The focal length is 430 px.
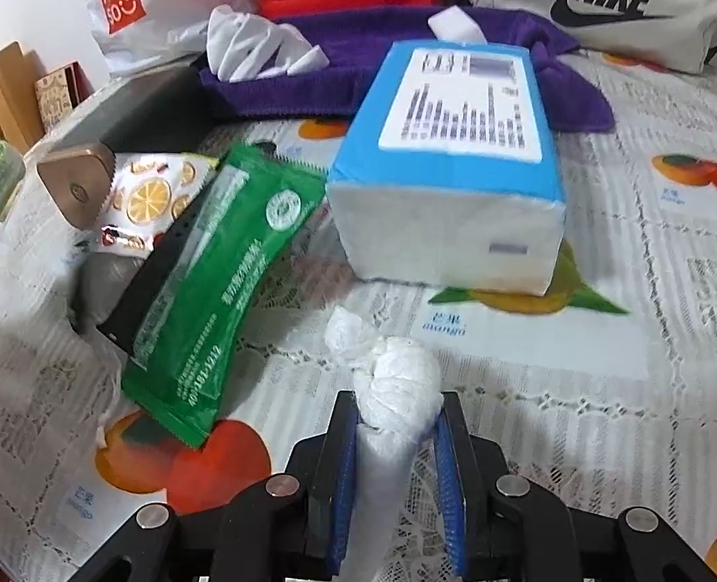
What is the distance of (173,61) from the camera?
497mm

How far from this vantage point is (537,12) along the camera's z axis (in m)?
0.357

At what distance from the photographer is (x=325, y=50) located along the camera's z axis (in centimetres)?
39.9

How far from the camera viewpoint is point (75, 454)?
0.496 feet

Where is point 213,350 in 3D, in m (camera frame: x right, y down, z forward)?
(-0.058, 0.023, 0.162)

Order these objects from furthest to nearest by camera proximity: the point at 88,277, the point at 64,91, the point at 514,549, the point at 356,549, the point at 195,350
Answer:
the point at 64,91
the point at 88,277
the point at 195,350
the point at 356,549
the point at 514,549

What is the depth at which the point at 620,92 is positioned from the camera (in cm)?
29.9

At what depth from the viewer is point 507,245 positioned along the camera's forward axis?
0.509 ft

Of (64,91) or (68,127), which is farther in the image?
(64,91)

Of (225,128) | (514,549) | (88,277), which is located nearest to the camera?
(514,549)

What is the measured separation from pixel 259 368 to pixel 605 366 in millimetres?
139

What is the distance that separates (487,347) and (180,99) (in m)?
0.266

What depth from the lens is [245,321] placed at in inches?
7.26

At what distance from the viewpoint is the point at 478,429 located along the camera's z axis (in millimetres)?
139

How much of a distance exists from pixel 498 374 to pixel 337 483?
0.093 metres

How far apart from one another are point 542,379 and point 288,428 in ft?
0.318

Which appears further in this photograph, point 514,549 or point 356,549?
point 356,549

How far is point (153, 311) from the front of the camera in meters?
0.171

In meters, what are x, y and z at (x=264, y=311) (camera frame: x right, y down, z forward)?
(-0.042, 0.009, 0.187)

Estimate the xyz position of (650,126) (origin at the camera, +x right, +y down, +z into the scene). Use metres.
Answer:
(0.224, -0.130, 0.256)

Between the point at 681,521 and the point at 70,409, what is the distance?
0.263 metres

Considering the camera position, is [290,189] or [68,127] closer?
[290,189]

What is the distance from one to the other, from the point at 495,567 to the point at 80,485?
17.0 cm
